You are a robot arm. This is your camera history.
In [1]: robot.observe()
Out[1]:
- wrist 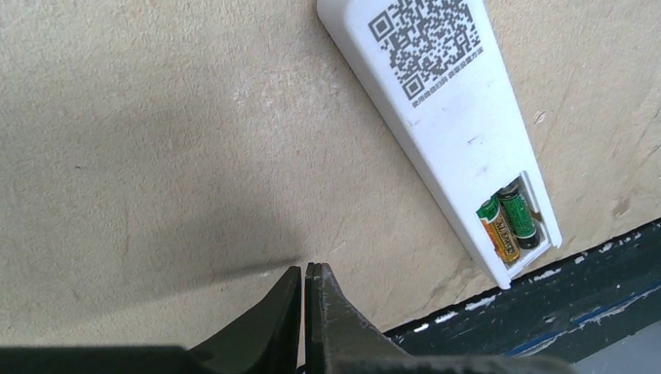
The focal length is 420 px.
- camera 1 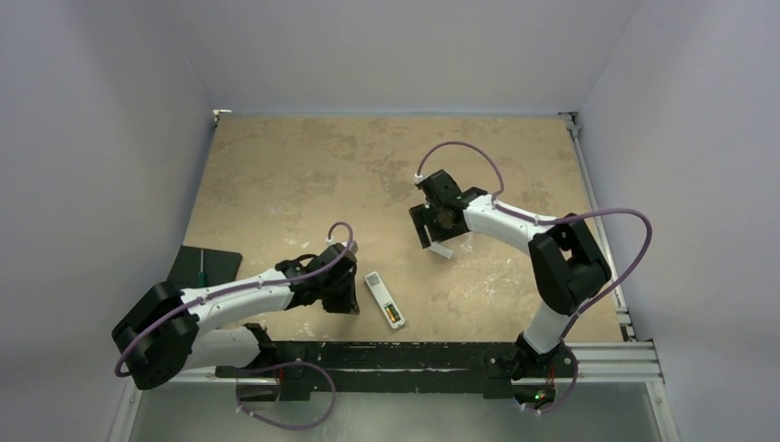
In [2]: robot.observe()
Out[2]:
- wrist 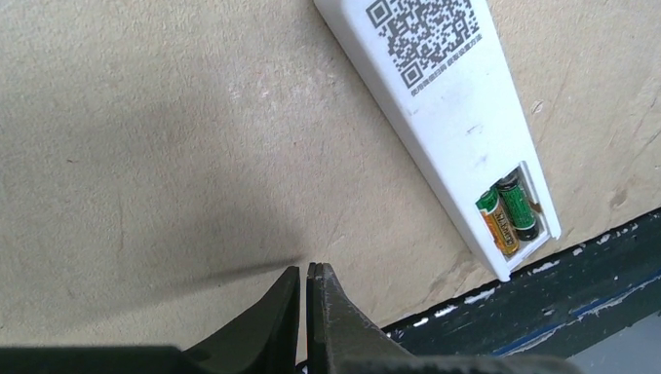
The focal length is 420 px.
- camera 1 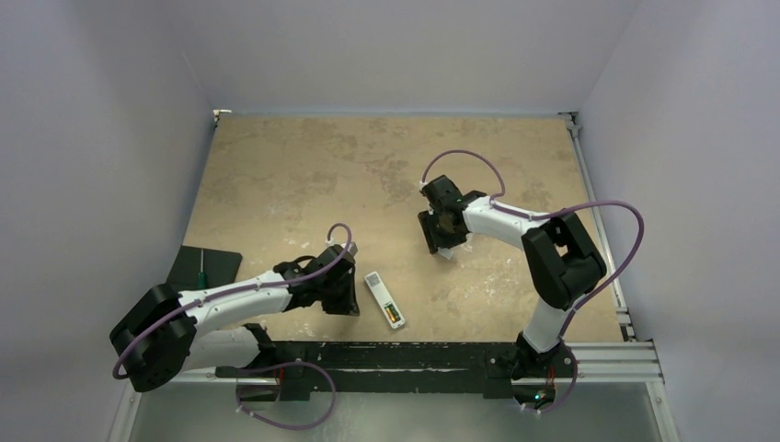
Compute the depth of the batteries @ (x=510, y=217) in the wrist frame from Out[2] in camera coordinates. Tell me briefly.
The depth is 0.171 m.
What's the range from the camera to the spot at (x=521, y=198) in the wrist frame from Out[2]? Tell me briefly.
0.162 m from the camera.
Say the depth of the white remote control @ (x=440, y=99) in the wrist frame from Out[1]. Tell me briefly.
0.119 m or so.
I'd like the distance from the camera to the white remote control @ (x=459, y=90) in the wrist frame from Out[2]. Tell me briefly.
Approximately 0.121 m.
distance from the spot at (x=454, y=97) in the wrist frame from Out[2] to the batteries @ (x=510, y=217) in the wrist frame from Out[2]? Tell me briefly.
Just about 0.073 m.
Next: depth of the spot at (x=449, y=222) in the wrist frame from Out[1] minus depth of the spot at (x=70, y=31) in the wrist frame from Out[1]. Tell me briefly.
Depth difference is 0.072 m.
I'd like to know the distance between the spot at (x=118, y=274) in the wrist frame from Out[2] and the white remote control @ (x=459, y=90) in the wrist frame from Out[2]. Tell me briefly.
Roughly 0.118 m in a straight line.
